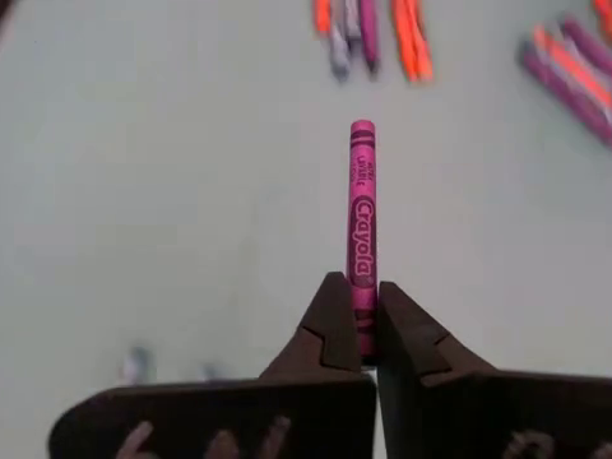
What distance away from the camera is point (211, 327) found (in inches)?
8.42

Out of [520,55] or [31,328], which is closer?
[31,328]

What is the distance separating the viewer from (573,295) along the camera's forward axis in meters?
0.232

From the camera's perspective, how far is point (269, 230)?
0.731ft

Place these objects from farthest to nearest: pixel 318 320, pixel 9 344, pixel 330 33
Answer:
pixel 330 33 > pixel 9 344 > pixel 318 320

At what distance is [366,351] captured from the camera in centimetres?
9.1

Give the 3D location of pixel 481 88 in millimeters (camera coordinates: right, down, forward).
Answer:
(106, -85, 244)

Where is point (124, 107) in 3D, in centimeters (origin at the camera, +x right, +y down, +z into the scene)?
(-9.7, -6.5, 22.5)

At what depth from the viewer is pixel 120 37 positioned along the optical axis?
230 millimetres

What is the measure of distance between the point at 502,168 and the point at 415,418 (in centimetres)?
21.0

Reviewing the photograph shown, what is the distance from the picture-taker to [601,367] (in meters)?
0.224

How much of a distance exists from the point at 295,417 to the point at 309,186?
196mm

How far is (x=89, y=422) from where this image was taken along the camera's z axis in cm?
3.7

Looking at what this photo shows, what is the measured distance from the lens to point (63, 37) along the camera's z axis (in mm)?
227

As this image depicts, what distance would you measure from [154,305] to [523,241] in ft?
0.677

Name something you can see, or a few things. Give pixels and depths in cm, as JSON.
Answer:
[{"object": "pink crayon", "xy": [361, 223], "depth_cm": 10.3}]

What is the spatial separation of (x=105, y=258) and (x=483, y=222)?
0.206m

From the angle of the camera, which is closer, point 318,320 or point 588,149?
point 318,320
